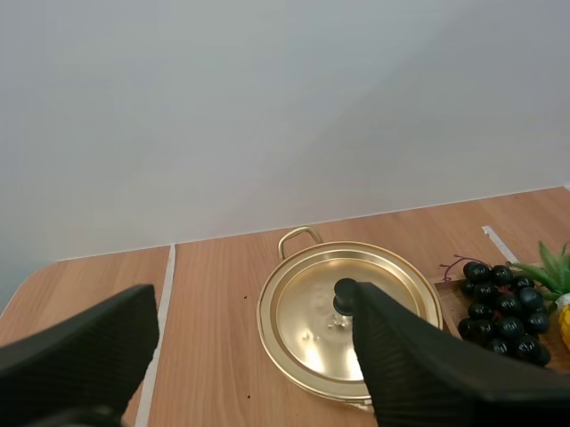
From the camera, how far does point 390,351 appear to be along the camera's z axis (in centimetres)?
8.4

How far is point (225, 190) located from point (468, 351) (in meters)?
0.42

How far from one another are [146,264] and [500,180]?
534mm

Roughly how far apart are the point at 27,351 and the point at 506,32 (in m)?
0.48

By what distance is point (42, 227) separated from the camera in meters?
0.47

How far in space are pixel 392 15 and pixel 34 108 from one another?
391 mm

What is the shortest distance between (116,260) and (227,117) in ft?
0.91

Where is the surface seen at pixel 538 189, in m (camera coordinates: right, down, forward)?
(0.385, -0.037, 0.534)

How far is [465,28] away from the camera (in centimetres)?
36.9

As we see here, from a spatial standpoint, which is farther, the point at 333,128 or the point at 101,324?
the point at 333,128

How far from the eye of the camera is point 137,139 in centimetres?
40.6

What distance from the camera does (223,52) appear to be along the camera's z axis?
0.35m

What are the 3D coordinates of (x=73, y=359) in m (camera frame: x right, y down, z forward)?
(-0.048, 0.033, 0.076)

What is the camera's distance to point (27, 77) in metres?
0.35

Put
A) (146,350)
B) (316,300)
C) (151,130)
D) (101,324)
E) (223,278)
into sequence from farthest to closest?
(223,278) > (151,130) > (316,300) > (146,350) > (101,324)

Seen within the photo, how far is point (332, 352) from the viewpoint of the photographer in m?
0.29

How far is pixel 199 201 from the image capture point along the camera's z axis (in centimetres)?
47.5

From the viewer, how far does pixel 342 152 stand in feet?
1.48

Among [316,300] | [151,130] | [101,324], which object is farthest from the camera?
[151,130]

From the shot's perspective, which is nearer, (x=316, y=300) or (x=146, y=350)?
(x=146, y=350)

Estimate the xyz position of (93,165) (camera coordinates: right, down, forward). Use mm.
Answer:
(-242, -58, 421)

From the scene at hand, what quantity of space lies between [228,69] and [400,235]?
31.4cm

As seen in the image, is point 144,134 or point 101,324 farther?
point 144,134
